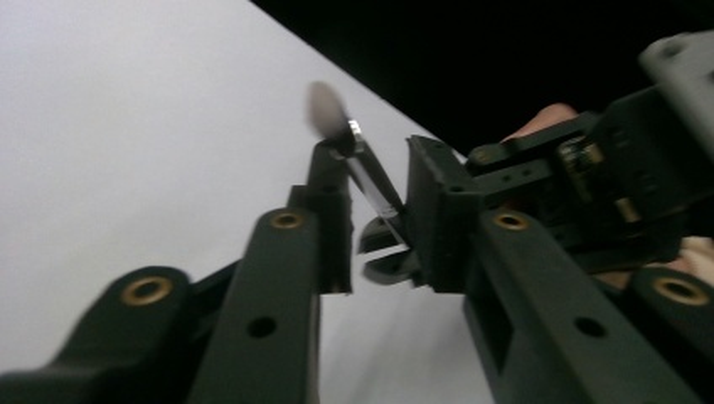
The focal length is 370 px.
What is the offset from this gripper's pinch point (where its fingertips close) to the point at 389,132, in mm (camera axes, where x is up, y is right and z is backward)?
(80, 35, -332)

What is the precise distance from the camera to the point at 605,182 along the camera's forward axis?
0.157 m

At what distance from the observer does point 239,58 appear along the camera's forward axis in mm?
387

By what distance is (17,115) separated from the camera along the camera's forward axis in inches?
8.31

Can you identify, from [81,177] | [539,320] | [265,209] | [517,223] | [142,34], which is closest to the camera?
[539,320]

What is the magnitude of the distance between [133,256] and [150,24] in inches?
10.58

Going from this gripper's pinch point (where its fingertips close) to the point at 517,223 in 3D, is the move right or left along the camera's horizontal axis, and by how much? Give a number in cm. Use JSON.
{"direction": "right", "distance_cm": 2.9}

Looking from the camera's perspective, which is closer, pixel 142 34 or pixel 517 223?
pixel 517 223

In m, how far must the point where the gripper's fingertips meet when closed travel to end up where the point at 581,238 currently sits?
0.101

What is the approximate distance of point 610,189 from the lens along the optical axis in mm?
156

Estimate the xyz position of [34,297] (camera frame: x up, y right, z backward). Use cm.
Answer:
(-4.0, -13.8, -15.5)

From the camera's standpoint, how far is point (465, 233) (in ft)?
0.273

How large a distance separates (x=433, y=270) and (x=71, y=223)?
0.189 meters

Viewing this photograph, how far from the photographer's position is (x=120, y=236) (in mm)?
191

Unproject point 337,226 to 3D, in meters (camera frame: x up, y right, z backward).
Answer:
(-0.006, -0.005, -0.085)

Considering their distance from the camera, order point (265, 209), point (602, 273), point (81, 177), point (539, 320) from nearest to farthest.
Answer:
point (539, 320) < point (602, 273) < point (81, 177) < point (265, 209)

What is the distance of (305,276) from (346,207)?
0.027 m

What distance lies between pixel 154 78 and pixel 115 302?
0.964ft

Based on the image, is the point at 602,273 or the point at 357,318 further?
the point at 357,318

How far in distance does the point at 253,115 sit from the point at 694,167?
29.7cm

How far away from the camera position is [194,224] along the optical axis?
218 millimetres

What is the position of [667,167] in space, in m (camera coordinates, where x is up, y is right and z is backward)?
(0.013, 0.114, -0.133)

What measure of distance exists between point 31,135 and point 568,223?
285 mm

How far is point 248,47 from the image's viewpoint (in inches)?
16.25

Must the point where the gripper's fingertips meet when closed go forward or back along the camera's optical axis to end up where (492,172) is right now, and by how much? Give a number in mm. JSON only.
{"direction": "forward", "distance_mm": 58}

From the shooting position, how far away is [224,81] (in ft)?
1.118

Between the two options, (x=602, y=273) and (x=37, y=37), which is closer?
(x=602, y=273)
